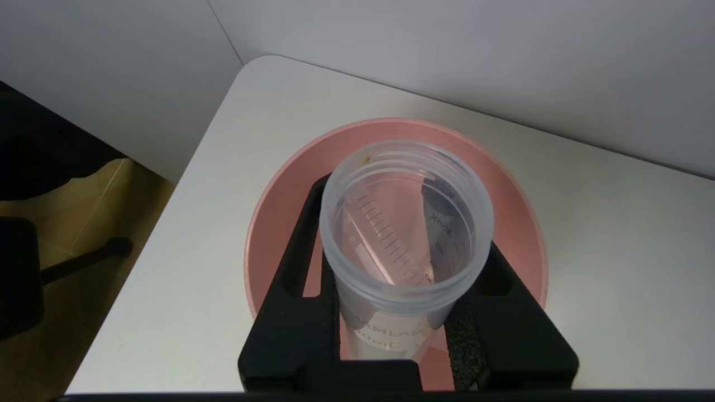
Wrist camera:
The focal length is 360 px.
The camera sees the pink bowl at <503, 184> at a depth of 190 millimeters.
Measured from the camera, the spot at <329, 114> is 290 millimeters away.
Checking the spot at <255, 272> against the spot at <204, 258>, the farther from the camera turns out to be the spot at <204, 258>.
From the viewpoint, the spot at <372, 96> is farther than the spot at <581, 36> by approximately 101 millimeters.
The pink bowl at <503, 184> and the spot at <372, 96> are 141 millimeters apart.
